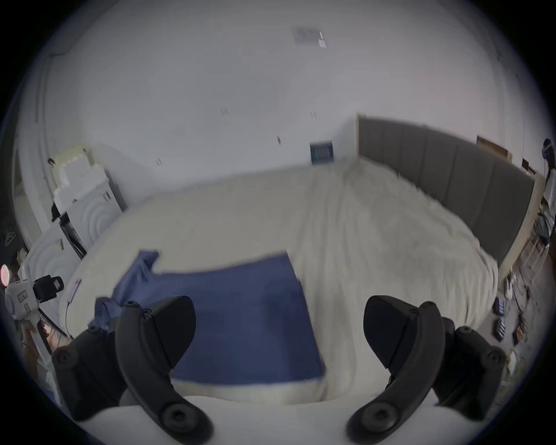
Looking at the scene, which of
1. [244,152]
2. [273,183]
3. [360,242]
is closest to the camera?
[360,242]

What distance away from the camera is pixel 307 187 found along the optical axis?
0.763 m

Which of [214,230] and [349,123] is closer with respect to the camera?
[214,230]

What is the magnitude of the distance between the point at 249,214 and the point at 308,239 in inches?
10.63

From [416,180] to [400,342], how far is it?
75.0 cm

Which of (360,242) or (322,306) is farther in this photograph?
(360,242)

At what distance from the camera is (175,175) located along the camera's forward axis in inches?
43.75

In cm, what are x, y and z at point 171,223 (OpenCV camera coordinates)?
(-50.7, 0.2, 68.2)

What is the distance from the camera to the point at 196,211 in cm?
73.3

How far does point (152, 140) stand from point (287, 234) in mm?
1285

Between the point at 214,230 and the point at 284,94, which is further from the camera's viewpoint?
the point at 284,94

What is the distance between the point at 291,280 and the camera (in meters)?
0.368

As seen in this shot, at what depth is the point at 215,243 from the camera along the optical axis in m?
0.516

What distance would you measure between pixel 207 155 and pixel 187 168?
0.194 meters

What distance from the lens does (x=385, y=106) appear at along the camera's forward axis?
36.65 inches

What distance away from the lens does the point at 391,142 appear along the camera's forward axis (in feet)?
2.066

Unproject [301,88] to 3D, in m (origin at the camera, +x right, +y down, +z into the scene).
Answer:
(0.165, -0.922, 0.875)

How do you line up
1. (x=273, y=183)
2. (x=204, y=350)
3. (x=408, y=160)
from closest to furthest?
(x=204, y=350) < (x=408, y=160) < (x=273, y=183)

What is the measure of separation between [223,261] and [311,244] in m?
0.254

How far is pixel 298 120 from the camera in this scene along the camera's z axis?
1005mm

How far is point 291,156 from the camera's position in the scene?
114.8 cm

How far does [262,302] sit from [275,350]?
0.112 meters

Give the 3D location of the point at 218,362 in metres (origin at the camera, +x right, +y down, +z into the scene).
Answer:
(-0.112, 0.265, 0.223)
